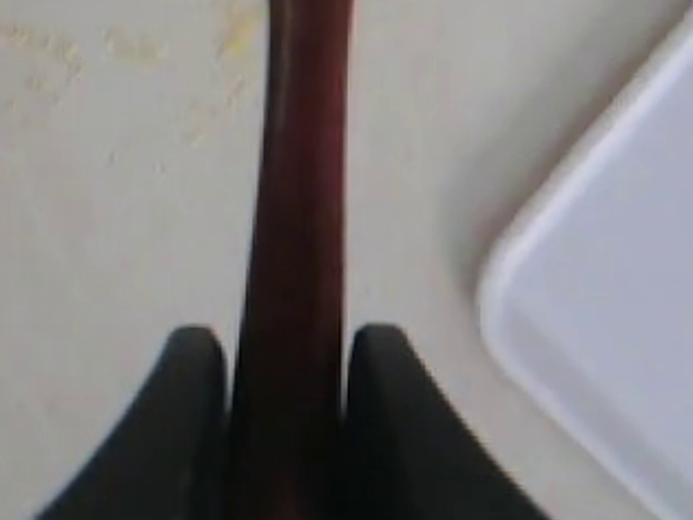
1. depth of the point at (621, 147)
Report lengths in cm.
40.2 cm
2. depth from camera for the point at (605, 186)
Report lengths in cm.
40.5 cm
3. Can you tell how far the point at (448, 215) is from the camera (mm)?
388 mm
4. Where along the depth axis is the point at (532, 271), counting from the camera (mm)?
403 mm
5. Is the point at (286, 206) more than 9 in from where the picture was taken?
Nope
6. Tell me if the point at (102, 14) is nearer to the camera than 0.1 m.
Nope
